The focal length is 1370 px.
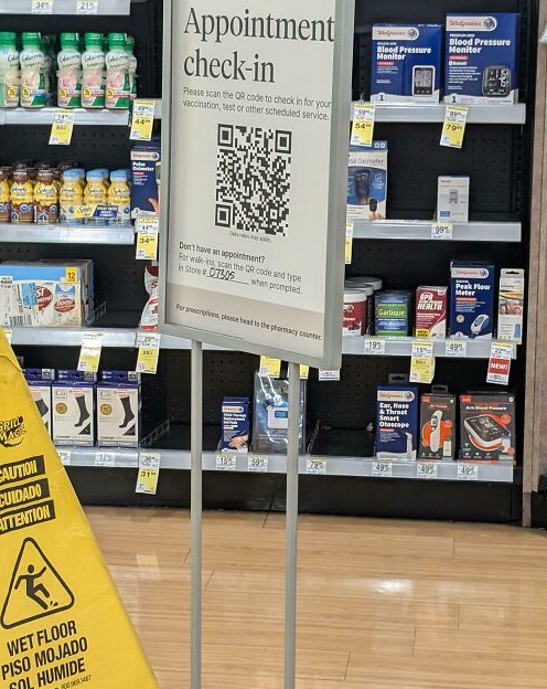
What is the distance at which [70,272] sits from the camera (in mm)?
4803

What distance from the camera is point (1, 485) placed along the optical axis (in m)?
3.12

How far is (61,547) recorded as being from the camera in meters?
3.23

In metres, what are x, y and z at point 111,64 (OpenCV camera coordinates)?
(-0.55, -0.95, 4.64)

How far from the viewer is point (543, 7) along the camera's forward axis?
4.45m

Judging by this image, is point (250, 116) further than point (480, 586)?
No

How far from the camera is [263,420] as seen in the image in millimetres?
4853

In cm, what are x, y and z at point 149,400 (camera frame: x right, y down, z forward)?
(-47, 21, 519)

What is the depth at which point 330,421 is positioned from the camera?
5.19 metres

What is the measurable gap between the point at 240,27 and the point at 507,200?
2.75 metres

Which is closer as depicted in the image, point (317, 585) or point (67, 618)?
point (67, 618)

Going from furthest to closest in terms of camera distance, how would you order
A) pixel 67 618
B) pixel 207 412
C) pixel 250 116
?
pixel 207 412, pixel 67 618, pixel 250 116

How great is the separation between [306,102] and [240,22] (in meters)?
0.20

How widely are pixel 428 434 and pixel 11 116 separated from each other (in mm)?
1807

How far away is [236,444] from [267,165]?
260cm

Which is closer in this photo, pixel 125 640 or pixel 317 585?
pixel 125 640

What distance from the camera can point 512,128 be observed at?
16.1ft

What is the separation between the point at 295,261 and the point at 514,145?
9.04ft

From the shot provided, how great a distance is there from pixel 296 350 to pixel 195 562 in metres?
0.53

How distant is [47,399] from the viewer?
16.1ft

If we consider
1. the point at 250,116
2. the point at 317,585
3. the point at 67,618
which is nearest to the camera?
the point at 250,116

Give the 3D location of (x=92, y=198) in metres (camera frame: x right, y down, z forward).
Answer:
(-0.63, -0.51, 4.76)

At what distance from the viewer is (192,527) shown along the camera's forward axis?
261 centimetres
